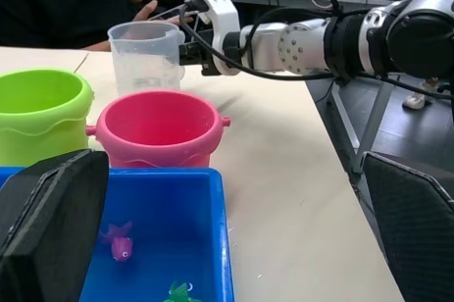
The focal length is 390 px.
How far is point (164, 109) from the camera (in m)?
0.39
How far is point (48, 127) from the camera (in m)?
0.34
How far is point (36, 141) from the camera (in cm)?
34.3
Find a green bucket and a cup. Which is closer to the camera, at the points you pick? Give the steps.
Green bucket: at (20, 125), depth ≈ 33.0 cm
Cup: at (141, 120), depth ≈ 38.7 cm
Compare the depths: 33.0 < 38.7
Closer to the camera: green bucket
